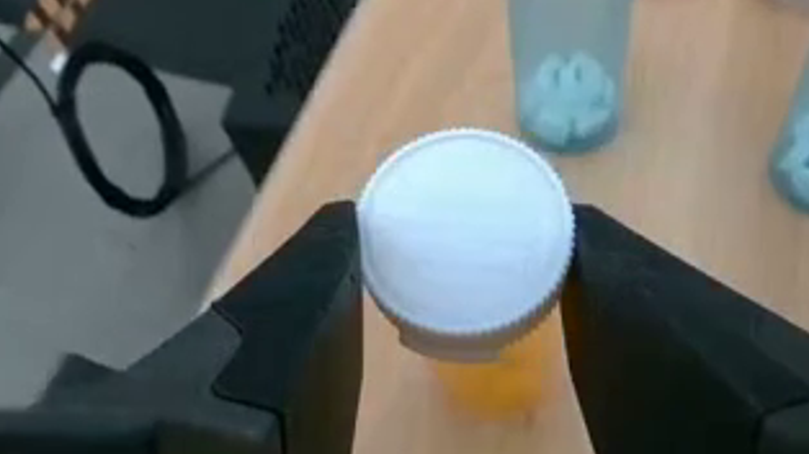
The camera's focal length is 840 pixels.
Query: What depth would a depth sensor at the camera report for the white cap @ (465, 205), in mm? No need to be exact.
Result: About 97 mm
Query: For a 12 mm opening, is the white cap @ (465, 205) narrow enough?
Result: No
